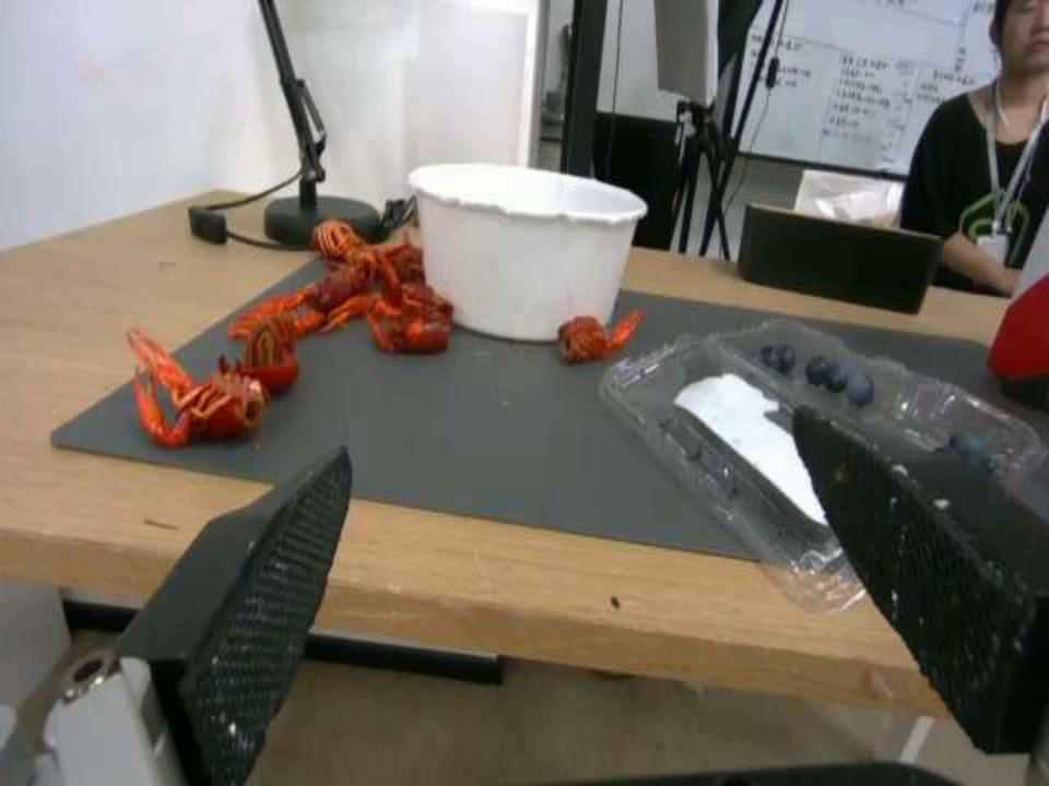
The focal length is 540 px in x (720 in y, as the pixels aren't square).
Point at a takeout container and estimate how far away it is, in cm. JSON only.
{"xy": [526, 247], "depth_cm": 42.8}
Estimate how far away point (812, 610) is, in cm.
25.3
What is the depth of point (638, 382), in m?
0.399
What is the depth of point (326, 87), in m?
0.787
